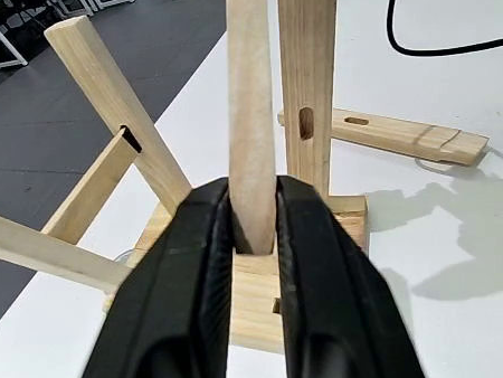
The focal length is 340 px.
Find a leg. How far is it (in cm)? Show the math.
Location: (303, 82)
Edges: (283, 82), (332, 82)
Span in the image = 332 - 283 = 49 px
True span ≈ 3.2 cm
Distance from the camera = focal length × true span / span in the image = 340 × 3.2 / 49 = 22.2 cm
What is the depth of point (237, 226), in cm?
8.7
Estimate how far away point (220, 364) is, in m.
0.07
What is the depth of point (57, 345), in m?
0.35
